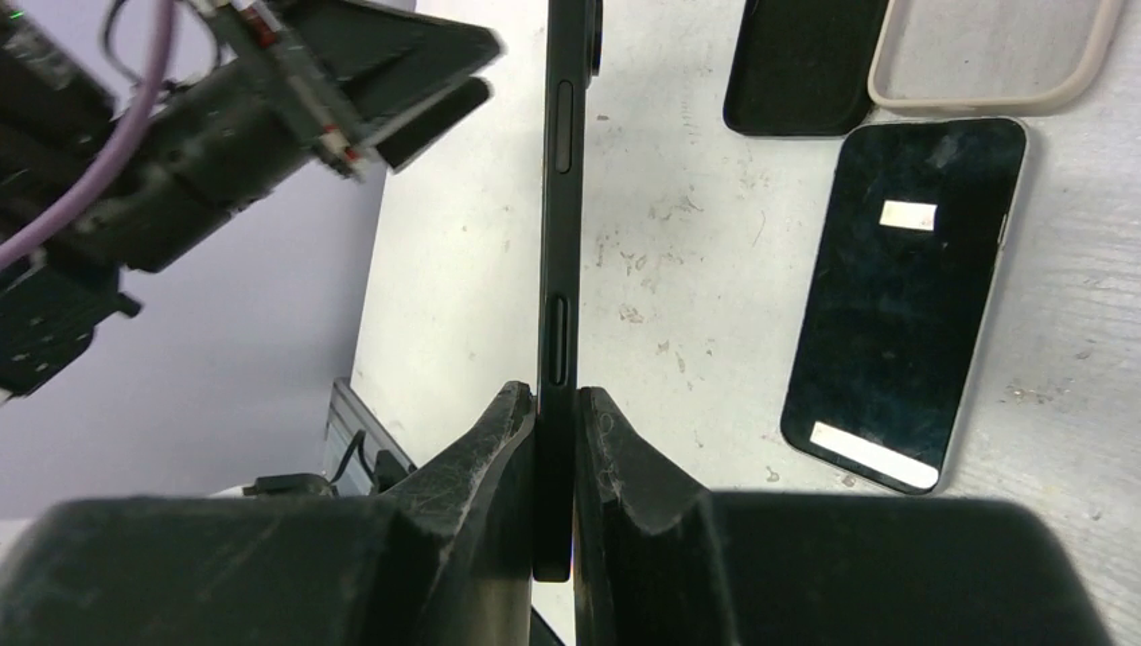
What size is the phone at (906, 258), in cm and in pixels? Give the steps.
Real span ≈ 14.6 cm
Edges: (852, 472), (941, 122)
Span in the image = √((941 - 852)² + (472 - 122)²) = 361 px
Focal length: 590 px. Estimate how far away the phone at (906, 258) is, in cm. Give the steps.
Distance from the camera = focal length × real span / span in the image = 590 × 14.6 / 361 = 23.9 cm
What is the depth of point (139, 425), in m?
0.67
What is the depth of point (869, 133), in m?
0.25
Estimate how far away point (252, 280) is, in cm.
69.7
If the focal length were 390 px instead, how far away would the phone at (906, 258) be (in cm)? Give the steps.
Distance from the camera = focal length × real span / span in the image = 390 × 14.6 / 361 = 15.8 cm
